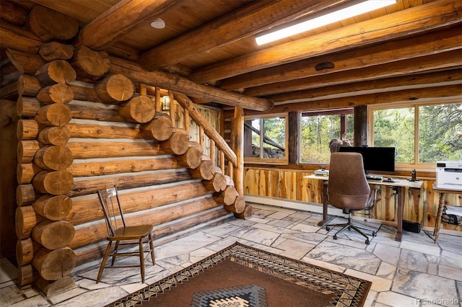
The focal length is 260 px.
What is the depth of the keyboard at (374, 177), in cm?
417.8
